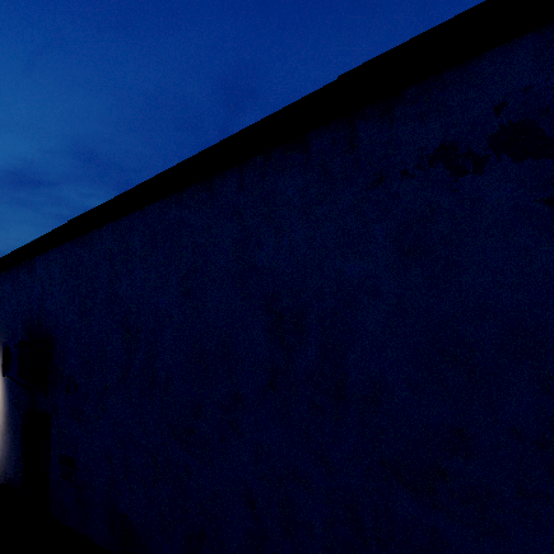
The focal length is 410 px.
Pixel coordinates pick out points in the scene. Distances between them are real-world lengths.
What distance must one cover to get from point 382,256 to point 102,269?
4.23m

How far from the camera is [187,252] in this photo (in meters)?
4.34

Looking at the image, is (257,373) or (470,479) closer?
(470,479)

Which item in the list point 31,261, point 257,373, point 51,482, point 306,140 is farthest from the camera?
point 31,261

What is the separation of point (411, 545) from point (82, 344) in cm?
498

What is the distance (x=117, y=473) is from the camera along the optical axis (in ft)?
16.6

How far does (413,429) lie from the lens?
8.45 ft

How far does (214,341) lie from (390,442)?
191 centimetres

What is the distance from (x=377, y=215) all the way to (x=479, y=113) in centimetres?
88

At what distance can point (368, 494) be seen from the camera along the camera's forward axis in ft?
9.08

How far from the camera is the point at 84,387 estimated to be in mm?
5800

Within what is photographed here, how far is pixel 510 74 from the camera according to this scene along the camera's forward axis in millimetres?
2260

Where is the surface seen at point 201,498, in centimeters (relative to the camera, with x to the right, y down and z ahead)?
(-70, 208, 396)

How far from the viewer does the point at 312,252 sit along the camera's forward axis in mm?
3199

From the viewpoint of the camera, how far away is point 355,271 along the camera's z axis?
2918 mm

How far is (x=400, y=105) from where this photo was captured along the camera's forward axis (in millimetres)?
2732

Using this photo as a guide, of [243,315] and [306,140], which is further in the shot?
[243,315]

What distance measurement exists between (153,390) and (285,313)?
2.14m

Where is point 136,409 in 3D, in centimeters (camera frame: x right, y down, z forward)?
(-160, 151, 484)

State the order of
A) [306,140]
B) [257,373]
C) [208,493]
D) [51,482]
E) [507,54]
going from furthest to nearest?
[51,482] → [208,493] → [257,373] → [306,140] → [507,54]

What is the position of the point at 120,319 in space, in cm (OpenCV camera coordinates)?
(-195, 52, 524)

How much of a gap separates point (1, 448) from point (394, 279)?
27.9 feet

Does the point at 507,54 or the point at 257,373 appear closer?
the point at 507,54
